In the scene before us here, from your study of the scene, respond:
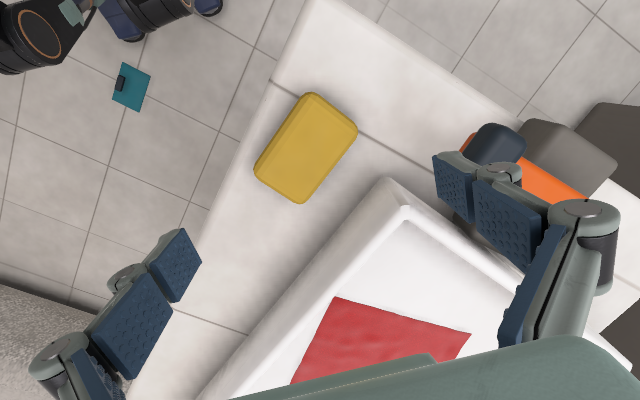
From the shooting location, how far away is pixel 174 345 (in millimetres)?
410

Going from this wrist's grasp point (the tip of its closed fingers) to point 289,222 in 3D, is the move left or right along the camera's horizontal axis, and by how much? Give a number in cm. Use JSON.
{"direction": "left", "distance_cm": 2.9}

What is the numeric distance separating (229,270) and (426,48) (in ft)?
3.15

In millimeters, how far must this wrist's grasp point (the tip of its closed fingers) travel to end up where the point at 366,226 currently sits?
130

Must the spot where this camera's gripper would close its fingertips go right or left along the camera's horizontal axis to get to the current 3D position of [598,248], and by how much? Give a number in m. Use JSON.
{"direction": "right", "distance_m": 0.081}

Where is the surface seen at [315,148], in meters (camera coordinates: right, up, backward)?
(-0.004, 0.048, -0.284)

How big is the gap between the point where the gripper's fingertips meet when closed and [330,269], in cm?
14.8

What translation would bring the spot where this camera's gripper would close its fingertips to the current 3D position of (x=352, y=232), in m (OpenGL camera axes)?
(0.038, -0.026, -0.137)

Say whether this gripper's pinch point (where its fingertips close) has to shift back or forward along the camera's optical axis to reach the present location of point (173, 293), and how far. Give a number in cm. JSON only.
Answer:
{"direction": "back", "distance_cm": 2.3}

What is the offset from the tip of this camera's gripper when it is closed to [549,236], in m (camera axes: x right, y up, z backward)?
(0.068, -0.004, 0.087)

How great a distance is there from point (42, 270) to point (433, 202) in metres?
1.58

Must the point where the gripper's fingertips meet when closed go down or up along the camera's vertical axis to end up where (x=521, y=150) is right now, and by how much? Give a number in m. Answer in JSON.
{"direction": "up", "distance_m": 0.037}

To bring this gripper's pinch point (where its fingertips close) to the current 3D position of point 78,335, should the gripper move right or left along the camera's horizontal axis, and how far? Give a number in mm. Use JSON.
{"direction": "left", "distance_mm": 76}

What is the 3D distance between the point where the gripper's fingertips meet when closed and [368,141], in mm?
166

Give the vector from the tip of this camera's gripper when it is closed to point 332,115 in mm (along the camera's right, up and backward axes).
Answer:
(16, 82, -104)

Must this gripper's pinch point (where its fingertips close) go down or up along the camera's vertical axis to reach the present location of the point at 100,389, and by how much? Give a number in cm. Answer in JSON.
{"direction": "down", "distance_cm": 4.3}

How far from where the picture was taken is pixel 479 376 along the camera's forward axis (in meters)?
0.04

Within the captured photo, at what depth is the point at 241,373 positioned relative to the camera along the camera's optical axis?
1.149 feet

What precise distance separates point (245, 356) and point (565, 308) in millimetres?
370

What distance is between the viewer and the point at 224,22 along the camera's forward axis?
938mm
